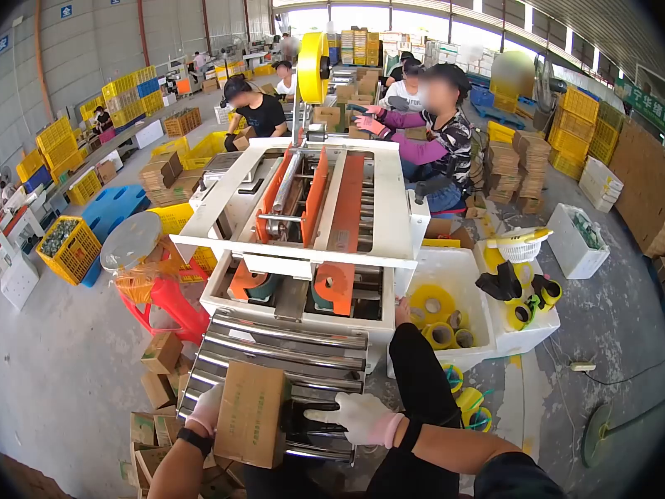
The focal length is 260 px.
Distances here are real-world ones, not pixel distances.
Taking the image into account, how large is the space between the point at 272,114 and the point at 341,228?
5.450 ft

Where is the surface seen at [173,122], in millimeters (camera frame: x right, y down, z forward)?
(-2681, -2128, 3278)

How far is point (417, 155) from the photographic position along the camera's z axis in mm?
1058

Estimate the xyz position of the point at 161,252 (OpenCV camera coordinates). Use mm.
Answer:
(-691, 18, 860)

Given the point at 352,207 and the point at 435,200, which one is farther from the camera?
the point at 435,200

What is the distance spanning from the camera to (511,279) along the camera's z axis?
32.44 inches

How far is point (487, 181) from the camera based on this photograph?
196.3 cm

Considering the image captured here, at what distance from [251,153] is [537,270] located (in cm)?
130.2

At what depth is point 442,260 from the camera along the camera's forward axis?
3.852ft

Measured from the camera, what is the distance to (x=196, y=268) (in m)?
1.179

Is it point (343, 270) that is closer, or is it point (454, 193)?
point (343, 270)

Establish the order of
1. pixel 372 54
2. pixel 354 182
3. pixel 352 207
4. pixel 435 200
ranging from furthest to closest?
pixel 372 54
pixel 435 200
pixel 354 182
pixel 352 207

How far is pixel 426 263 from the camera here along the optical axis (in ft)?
3.936

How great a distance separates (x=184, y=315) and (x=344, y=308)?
2.609 feet

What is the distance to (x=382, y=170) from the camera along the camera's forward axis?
0.693 m

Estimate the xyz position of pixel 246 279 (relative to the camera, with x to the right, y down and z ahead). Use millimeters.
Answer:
(-212, 75, 602)

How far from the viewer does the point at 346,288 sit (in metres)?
0.592

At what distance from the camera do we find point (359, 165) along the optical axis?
38.98 inches

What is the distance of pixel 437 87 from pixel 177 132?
13.528 ft

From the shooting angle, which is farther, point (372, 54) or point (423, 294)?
point (372, 54)

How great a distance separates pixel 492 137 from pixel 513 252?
2838 mm

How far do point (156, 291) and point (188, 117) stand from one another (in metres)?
3.957

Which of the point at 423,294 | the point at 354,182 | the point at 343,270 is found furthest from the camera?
the point at 423,294
